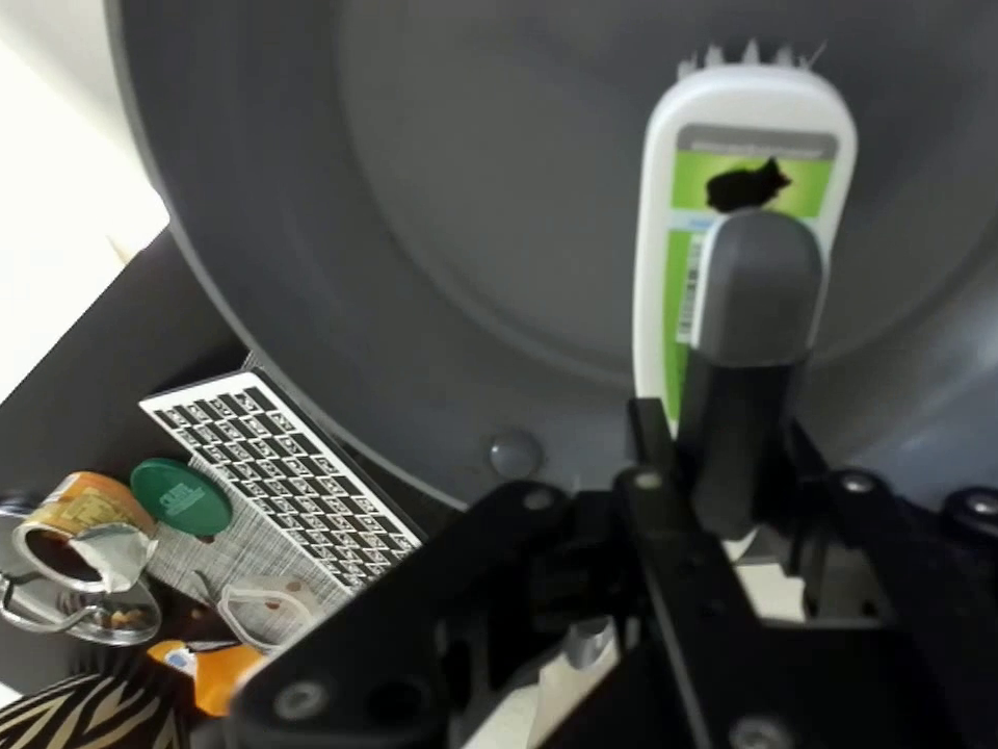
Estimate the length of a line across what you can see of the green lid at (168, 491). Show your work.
Physical size ≈ 9.0 cm
Opposite edges: (133, 471), (228, 524)
Apparent size = √((228 - 133)² + (524 - 471)²) = 109 px
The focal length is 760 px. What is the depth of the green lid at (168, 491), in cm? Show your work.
Distance = focal length × physical size / apparent size = 760 × 9.0 / 109 = 62.8 cm
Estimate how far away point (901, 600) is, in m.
0.092
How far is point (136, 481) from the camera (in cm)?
65.8
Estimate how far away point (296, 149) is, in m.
0.177
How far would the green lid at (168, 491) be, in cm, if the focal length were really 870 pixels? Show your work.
Distance = focal length × physical size / apparent size = 870 × 9.0 / 109 = 71.8 cm
